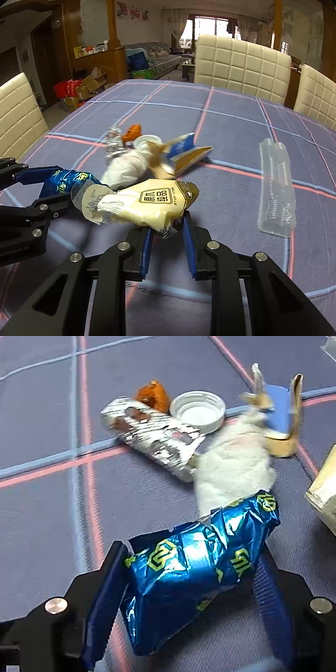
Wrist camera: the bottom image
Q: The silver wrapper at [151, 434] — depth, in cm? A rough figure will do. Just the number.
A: 18
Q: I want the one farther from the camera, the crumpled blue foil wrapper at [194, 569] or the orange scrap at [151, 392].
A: orange scrap
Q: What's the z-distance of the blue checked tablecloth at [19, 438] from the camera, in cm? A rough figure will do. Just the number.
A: 22
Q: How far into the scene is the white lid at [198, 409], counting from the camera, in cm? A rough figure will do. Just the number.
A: 22
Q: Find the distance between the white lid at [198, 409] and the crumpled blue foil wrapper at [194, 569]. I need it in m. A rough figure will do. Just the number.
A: 0.15
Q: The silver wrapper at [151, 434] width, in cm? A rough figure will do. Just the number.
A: 3
